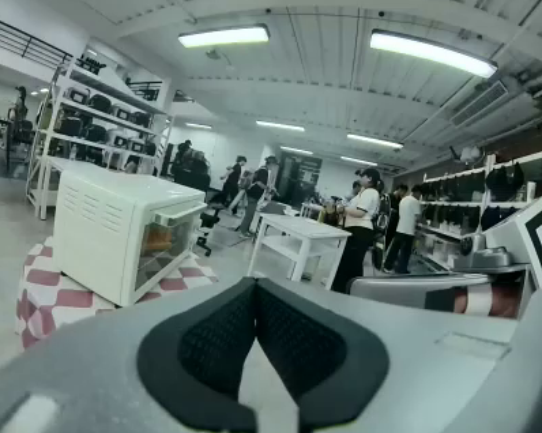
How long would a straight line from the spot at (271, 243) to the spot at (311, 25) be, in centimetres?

about 234.9 cm

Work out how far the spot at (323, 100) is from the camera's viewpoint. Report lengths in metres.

about 3.371 m

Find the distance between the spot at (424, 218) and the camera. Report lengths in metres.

about 3.406 m

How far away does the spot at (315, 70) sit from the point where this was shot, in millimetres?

about 2563 mm

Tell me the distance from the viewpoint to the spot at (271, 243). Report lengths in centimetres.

about 186.6 cm

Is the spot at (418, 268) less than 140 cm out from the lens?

no

